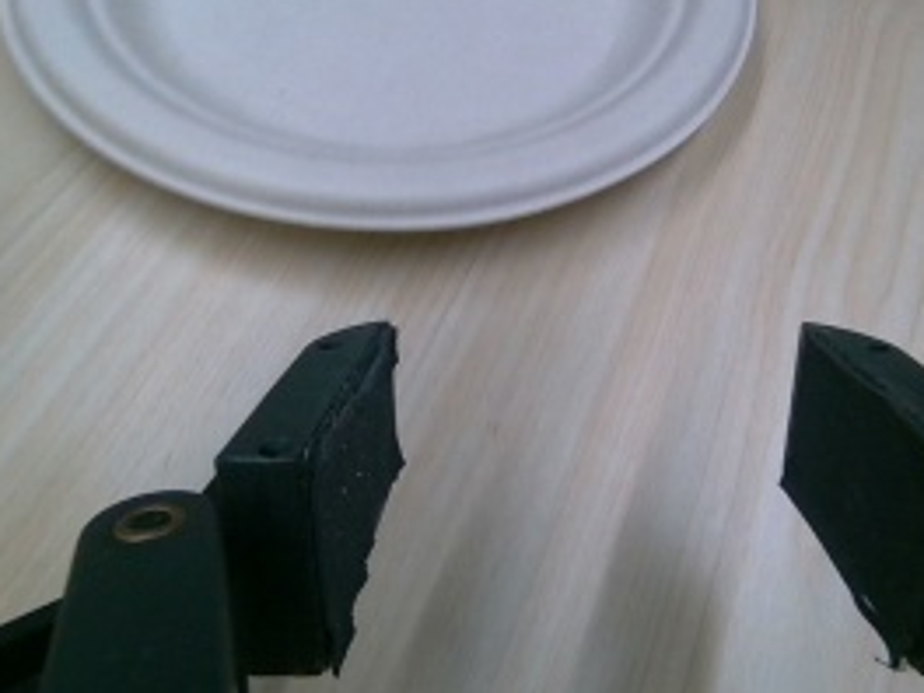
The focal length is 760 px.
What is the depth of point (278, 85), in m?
0.17
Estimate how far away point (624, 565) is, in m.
0.13
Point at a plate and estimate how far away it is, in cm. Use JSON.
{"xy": [376, 57], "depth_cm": 17.6}
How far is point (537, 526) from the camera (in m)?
0.13
